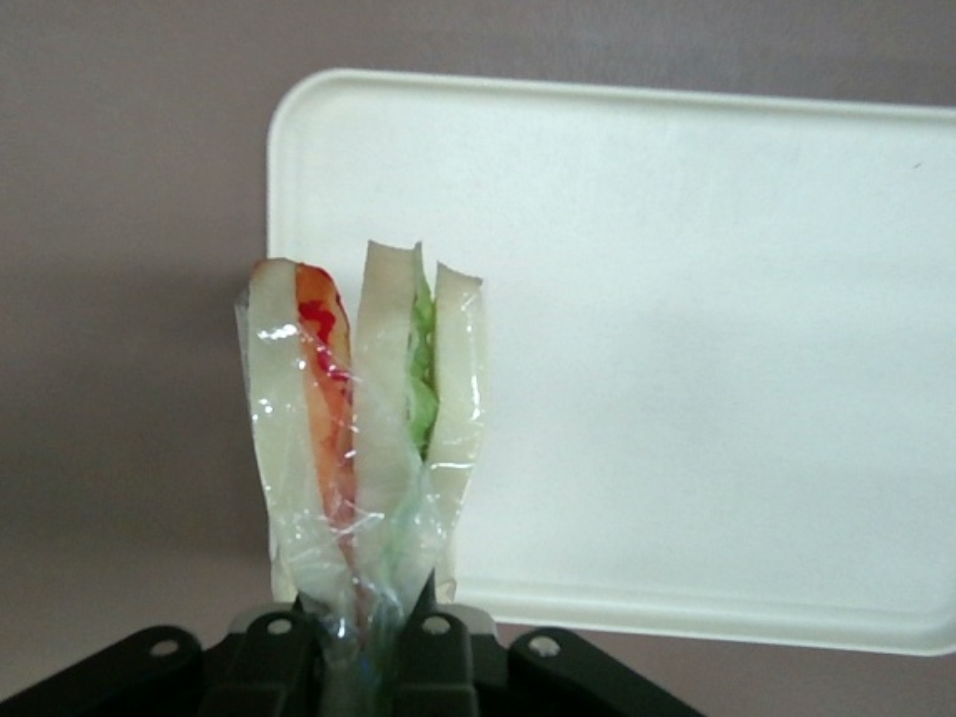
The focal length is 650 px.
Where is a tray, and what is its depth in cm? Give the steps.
Position in the image: (689, 328)
Opposite edges: (596, 629), (631, 89)
Span in the image = sqrt((631 - 596)**2 + (629 - 89)**2) = 541 px
Real span ~ 27.3 cm
Distance from the camera = focal length * real span / span in the image = 650 * 27.3 / 541 = 32.8 cm
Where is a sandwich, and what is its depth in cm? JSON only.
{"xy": [363, 428], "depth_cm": 13.7}
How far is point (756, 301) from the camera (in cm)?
30.1
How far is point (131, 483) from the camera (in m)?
0.34
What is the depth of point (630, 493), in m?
0.33
